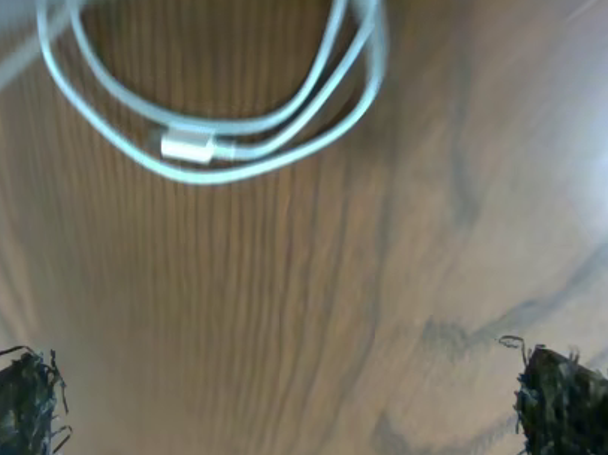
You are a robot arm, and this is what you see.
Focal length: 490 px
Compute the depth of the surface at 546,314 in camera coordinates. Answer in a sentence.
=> The picture puts the surface at 546,314 at a depth of 15.9cm.
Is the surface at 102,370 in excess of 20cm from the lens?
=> Yes
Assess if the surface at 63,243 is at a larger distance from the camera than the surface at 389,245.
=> Yes
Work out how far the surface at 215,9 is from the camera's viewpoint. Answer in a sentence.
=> Looking through the camera, the surface at 215,9 is about 14.0cm away.
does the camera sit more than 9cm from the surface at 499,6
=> Yes
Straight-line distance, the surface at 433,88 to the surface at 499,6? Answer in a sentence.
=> The surface at 433,88 and the surface at 499,6 sit about 2.5cm from each other.
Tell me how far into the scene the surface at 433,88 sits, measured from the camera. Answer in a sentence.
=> The distance between the camera and the surface at 433,88 comes out to 13.5cm.
